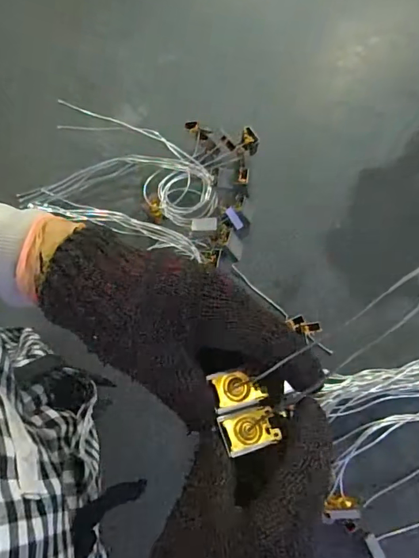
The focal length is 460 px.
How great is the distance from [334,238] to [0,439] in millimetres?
495

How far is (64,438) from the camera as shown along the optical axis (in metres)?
0.40

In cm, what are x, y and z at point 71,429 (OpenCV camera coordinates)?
(-12.2, 13.4, 41.4)

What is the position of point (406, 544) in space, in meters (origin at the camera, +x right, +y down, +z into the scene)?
(0.214, 0.288, 0.492)

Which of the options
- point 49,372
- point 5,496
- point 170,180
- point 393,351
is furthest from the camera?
point 170,180

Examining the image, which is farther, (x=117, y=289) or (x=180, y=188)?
(x=180, y=188)

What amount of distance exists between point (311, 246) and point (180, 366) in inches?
15.55

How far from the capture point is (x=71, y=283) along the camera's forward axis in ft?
0.84

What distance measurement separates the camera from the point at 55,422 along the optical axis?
0.40 metres

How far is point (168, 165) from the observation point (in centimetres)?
62.4

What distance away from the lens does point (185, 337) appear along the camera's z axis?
0.870 ft

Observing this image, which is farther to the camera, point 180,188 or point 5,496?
point 180,188

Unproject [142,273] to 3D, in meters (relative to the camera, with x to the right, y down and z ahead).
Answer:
(-0.038, -0.003, 0.262)

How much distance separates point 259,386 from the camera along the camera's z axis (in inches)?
11.66

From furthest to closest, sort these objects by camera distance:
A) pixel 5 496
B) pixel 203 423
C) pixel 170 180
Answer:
pixel 170 180, pixel 203 423, pixel 5 496

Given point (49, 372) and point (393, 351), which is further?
point (393, 351)

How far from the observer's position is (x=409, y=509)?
0.50m

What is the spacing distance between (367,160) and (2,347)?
1.793ft

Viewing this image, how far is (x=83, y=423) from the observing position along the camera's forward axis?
0.42 m

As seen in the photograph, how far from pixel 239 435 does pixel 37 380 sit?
0.736ft

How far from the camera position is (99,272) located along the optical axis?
25.6 centimetres

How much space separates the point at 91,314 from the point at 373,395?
37.0 centimetres

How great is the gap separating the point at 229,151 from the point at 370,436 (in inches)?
15.47
